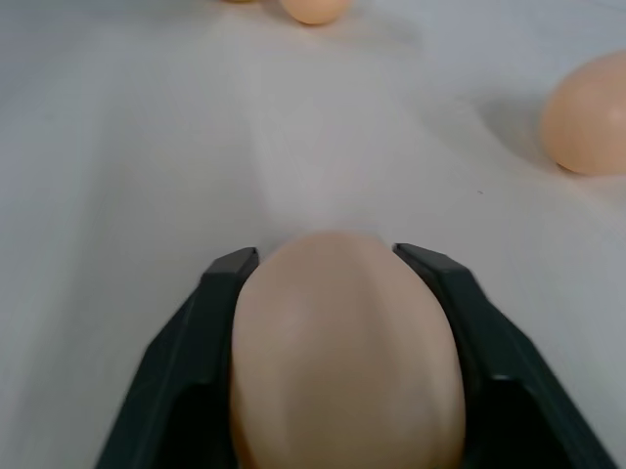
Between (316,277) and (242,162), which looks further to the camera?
(242,162)

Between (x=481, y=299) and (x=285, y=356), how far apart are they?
0.04 meters

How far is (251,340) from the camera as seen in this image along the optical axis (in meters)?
0.06

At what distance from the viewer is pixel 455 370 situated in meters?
0.06

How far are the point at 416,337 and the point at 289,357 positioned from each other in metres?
0.02

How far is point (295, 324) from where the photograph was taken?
0.06 m

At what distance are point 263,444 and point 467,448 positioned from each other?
32mm

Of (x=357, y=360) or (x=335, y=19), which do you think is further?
(x=335, y=19)

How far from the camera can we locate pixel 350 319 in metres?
0.06

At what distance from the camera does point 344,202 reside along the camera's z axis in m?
0.14

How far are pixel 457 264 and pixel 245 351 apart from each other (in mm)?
46

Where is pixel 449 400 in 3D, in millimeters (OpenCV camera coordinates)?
(22, 25, 58)

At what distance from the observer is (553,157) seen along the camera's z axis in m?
0.15

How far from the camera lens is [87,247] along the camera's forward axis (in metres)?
0.12

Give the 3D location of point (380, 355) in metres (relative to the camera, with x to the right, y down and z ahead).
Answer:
(0.011, 0.019, 0.060)

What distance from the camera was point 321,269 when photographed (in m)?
0.07

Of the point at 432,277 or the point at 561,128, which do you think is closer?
the point at 432,277
